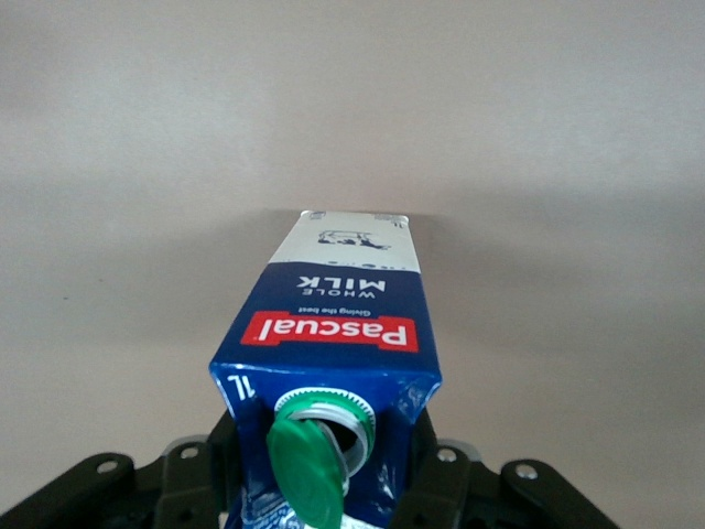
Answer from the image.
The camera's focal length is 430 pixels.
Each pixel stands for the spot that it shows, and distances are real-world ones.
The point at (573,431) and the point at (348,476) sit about thirty-eight centimetres from each other.
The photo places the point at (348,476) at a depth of twelve centimetres.
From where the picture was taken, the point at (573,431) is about forty-two centimetres away.
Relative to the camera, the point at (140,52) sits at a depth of thirty-four centimetres.
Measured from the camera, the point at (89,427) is forty-two centimetres away.
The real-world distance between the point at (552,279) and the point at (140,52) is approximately forty centimetres.
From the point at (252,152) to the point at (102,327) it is twenty-two centimetres.
